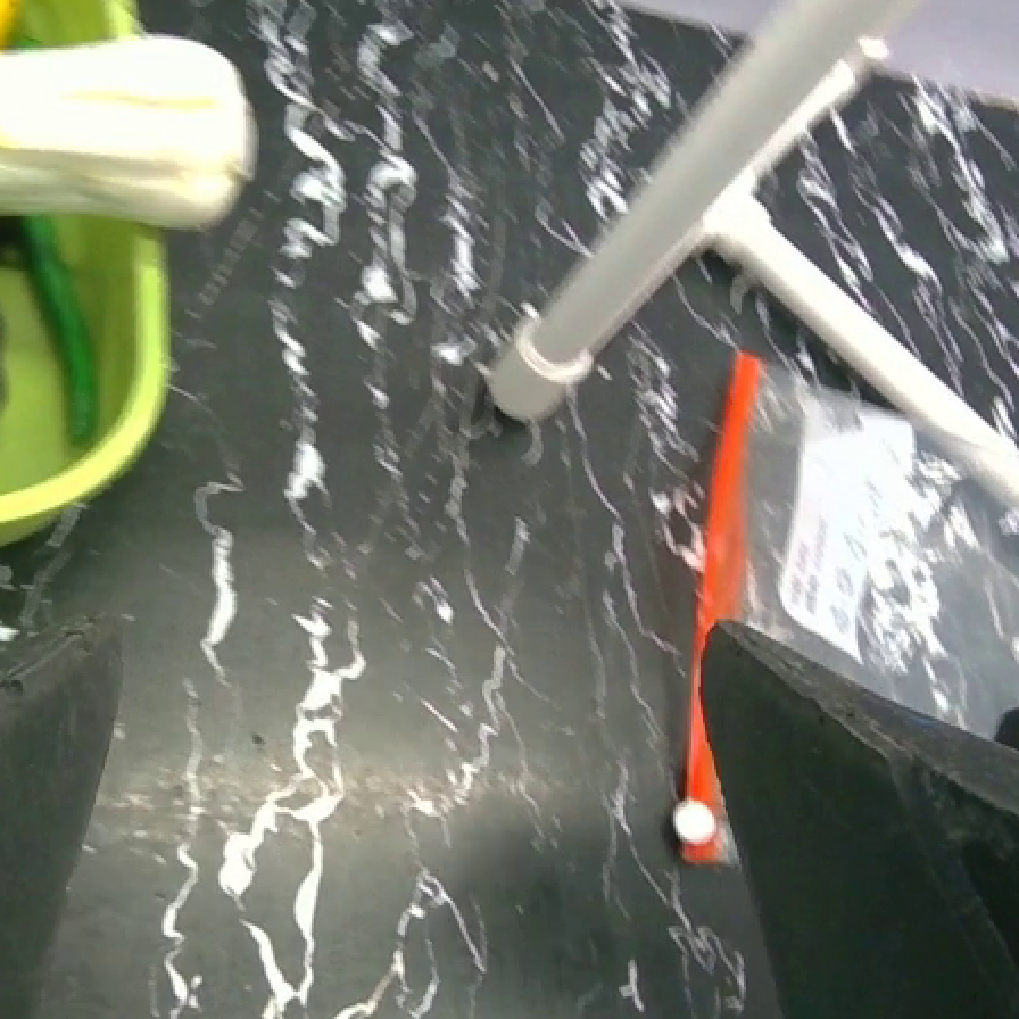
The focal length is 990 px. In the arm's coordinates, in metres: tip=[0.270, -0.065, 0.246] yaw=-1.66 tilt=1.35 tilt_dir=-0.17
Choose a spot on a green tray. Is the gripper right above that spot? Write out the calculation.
Green tray: at (135, 378)
Where the gripper would land: (200, 848)
Error right in the picture: about -0.045 m
Error up in the picture: about 0.137 m
Picture right, in the arm's axes = (cos(yaw), sin(yaw)) = (cos(-1.66), sin(-1.66)) = (-0.089, -0.996)
Picture up, in the arm's axes = (-sin(yaw), cos(yaw)) = (0.996, -0.089)
Move = error right * picture right + error up * picture up = -0.045 * (-0.089, -0.996) + 0.137 * (0.996, -0.089) = (0.140, 0.033) m
New position = tip + move = (0.270, -0.065) + (0.140, 0.033) = (0.410, -0.032) m
Distance to move = sqrt(0.140^2 + 0.033^2) = 0.144 m
Lined up (within 0.02 m)? 0.144 >= 0.02, so no
